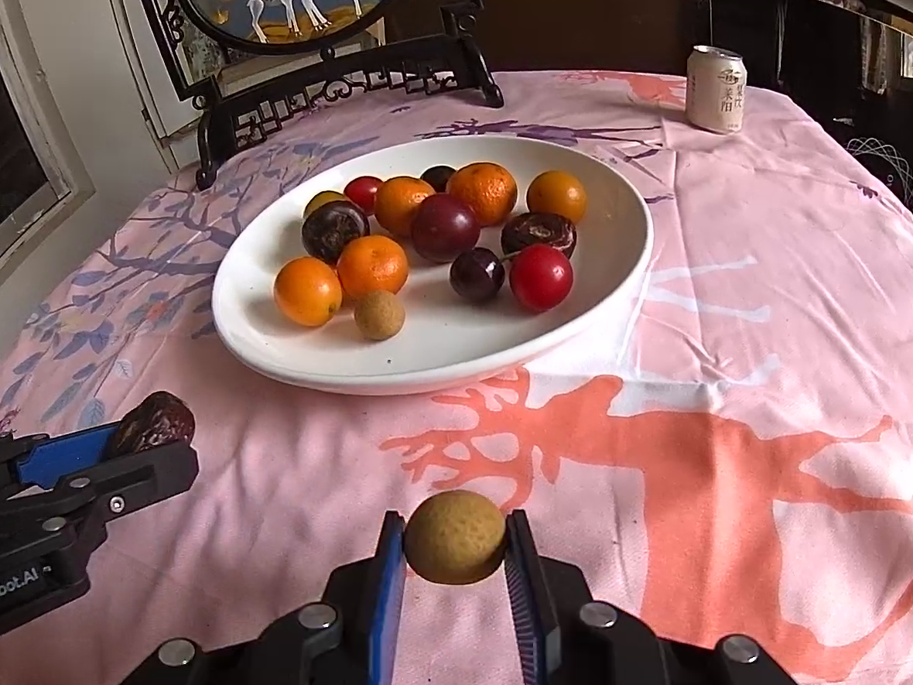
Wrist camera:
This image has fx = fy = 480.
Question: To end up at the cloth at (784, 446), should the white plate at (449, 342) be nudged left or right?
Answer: right

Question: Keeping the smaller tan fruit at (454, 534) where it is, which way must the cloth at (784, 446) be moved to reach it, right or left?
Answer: left

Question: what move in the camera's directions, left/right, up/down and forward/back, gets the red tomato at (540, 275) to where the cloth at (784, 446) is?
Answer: 3.7 inches to the right, then 3.0 inches down, then 2.2 inches back

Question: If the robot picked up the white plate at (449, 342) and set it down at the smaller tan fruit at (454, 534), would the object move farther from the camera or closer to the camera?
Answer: closer

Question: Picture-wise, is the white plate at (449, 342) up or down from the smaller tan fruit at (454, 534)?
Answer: up

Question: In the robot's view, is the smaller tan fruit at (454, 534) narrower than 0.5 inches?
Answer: no

